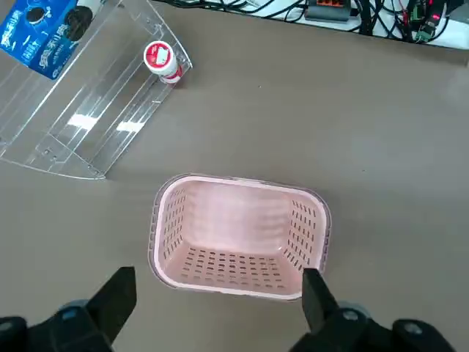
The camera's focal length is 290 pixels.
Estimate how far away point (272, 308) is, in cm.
67.2
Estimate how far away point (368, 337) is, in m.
0.089
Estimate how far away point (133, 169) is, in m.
0.638
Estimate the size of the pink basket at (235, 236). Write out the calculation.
Real size ≈ 29.9 cm
Opposite edges: (151, 226), (327, 246)
Size in the image = √((327 − 151)² + (246 − 226)²) = 177 px
